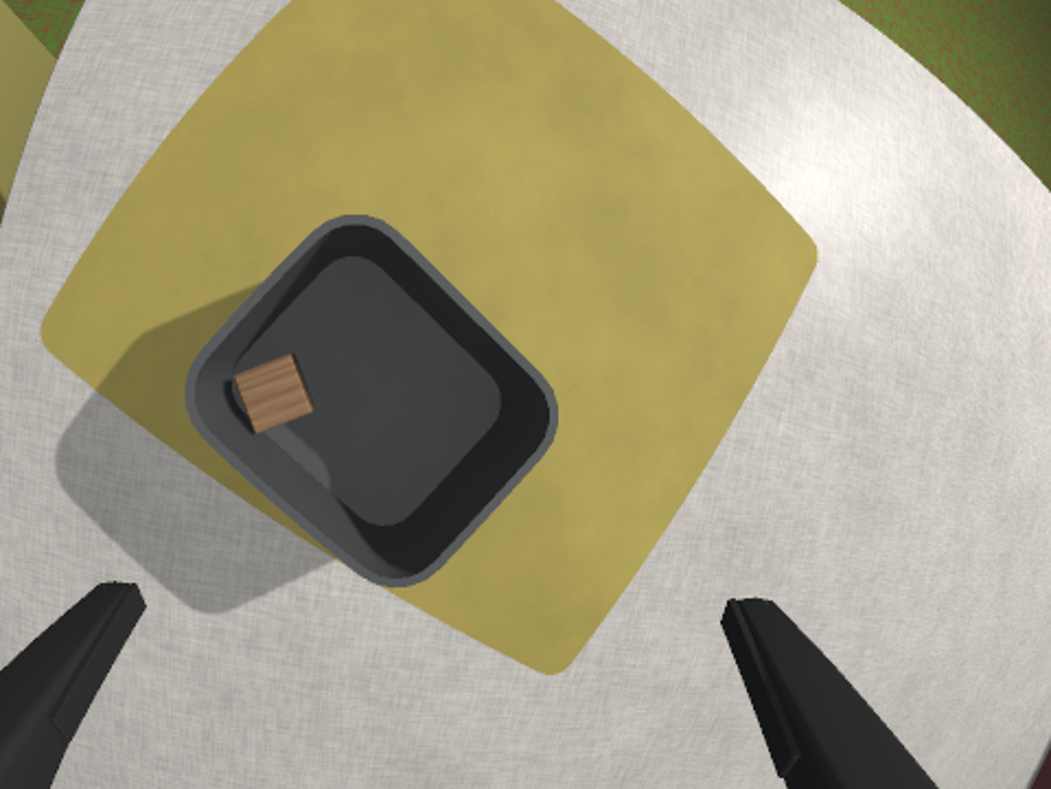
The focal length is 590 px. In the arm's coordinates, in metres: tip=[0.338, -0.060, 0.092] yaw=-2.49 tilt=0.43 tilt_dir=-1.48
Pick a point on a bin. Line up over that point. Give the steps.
Bin: pixel (375, 402)
Spot straight below the gripper: (370, 450)
Gap right in the image ~ 0.003 m
Gap up in the image ~ 0.018 m
Image right, in the arm's axes = (cos(yaw), sin(yaw)) = (cos(-2.49), sin(-2.49)) = (-0.795, -0.606)
Image up, in the arm's axes = (-sin(yaw), cos(yaw)) = (0.606, -0.795)
Move = gap right * image right + gap up * image up = 0.003 * (-0.795, -0.606) + 0.018 * (0.606, -0.795) = (0.009, -0.016) m
Goal = tip + move = (0.338, -0.060) + (0.009, -0.016) = (0.347, -0.076) m
Distance to move = sqrt(0.009**2 + (-0.016)**2) = 0.018 m
Already lined up (within 0.02 m)? 0.018 < 0.02, so yes
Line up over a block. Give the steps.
Block: pixel (274, 393)
Spot straight below the gripper: (370, 450)
Gap right in the image ~ -0.033 m
Gap up in the image ~ 0.024 m
Image right, in the arm's axes = (cos(yaw), sin(yaw)) = (cos(-2.49), sin(-2.49)) = (-0.795, -0.606)
Image up, in the arm's axes = (-sin(yaw), cos(yaw)) = (0.606, -0.795)
Move = gap right * image right + gap up * image up = -0.033 * (-0.795, -0.606) + 0.024 * (0.606, -0.795) = (0.041, 0.001) m
Goal = tip + move = (0.338, -0.060) + (0.041, 0.001) = (0.379, -0.059) m
Distance to move = sqrt(0.041**2 + 0.001**2) = 0.041 m
Already lined up (within 0.02 m)? 0.041 >= 0.02, so no
